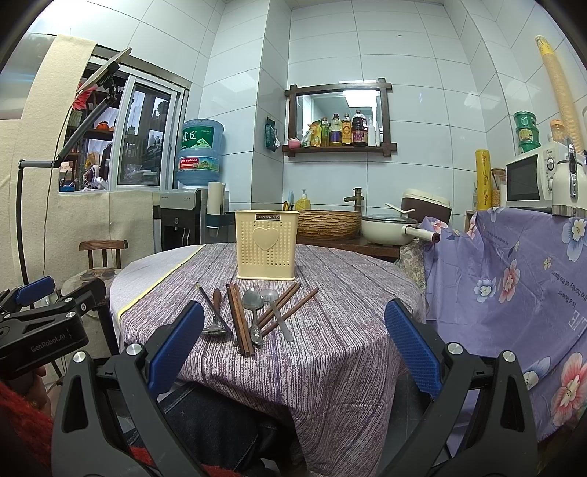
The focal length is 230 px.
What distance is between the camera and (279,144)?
131.5 cm

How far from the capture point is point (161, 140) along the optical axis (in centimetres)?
116.3

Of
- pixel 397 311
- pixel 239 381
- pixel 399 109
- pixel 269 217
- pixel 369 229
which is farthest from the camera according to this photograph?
pixel 399 109

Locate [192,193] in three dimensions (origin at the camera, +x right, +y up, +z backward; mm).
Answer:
(-509, 218, -1036)

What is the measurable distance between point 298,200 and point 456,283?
107.9cm

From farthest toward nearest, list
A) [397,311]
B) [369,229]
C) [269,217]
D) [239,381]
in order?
[369,229], [269,217], [239,381], [397,311]

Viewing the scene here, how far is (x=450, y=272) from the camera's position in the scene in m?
0.752

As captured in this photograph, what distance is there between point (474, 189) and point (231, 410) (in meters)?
1.621

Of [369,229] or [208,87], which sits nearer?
[369,229]

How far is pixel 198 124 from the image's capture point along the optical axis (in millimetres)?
1054

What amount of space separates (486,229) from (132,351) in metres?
1.287

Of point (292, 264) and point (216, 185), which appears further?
point (216, 185)

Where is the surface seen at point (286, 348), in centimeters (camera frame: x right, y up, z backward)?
(-0.9, -13.5, -25.1)

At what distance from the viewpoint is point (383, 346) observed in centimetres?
26.6

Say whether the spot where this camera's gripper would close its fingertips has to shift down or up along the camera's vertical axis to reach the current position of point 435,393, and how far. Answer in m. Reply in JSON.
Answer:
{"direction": "down", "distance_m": 0.019}

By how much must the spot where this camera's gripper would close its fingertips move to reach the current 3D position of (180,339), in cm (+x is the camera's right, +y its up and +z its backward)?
(-5.1, -0.9, 4.6)

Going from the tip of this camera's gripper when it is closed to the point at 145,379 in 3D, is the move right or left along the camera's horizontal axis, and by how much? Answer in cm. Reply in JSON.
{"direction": "left", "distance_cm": 5.4}

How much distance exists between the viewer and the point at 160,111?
1.091 meters

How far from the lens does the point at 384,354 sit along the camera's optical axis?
0.264 m

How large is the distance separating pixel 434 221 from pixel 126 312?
1120 millimetres

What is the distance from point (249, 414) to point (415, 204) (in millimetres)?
1155

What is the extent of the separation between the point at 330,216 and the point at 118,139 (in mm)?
1208

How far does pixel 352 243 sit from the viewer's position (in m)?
1.044

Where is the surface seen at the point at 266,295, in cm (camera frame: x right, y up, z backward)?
(-5.1, -10.7, -39.9)

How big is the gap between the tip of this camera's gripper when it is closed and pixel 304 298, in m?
0.279

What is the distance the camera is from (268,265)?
19.79 inches

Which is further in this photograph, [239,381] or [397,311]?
[239,381]
